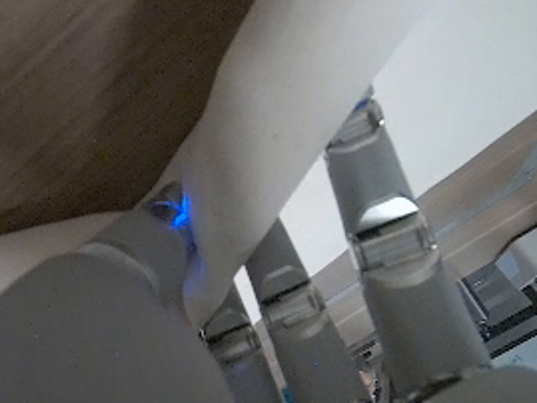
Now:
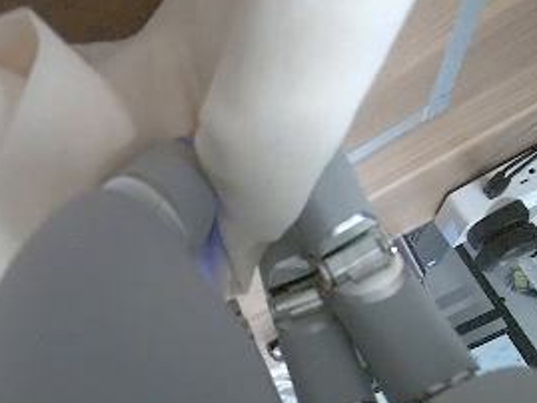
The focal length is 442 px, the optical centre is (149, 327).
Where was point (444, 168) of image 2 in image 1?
[513, 221]
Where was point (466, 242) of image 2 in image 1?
[535, 285]
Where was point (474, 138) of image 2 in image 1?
out of view
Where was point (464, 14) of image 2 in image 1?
out of view
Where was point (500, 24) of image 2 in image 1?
out of view
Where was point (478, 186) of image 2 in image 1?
out of view
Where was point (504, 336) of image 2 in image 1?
out of view
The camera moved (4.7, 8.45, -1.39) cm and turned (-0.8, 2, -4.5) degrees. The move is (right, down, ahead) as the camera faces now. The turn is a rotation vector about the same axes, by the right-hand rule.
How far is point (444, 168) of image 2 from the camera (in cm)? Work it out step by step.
Match in image 1: (513, 221)
Lens distortion: small, but non-square pixels can throw off triangulation
Depth ≈ 50.1 cm
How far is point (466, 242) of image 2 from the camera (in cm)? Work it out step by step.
Match in image 1: (535, 285)
Lens distortion: small, but non-square pixels can throw off triangulation
Depth ≈ 59.4 cm
